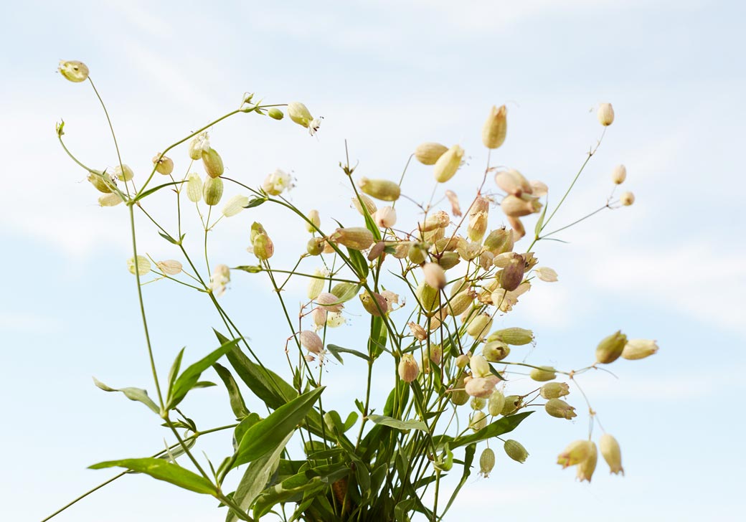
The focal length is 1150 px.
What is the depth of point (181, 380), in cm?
39.5
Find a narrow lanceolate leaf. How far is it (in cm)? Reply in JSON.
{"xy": [164, 472], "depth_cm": 40.3}
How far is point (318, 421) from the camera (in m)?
0.459
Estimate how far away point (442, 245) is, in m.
0.441
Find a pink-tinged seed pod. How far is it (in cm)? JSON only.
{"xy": [496, 127], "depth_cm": 40.9}
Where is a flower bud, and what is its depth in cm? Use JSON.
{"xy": [512, 336], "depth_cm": 44.9}
